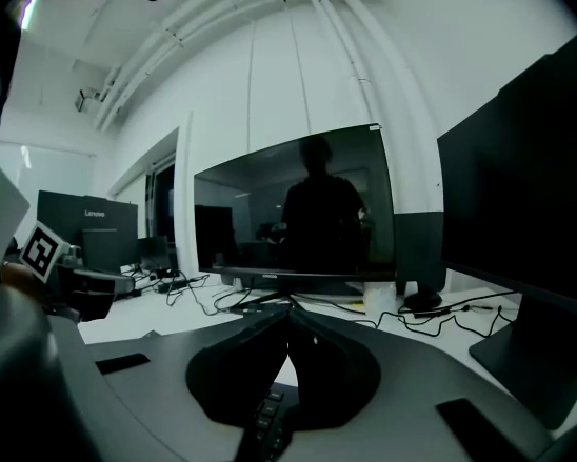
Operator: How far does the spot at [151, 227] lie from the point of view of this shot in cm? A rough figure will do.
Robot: 131cm.
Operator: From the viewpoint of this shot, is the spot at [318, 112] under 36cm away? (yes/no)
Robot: No.
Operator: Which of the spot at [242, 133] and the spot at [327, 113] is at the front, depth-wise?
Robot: The spot at [327, 113].
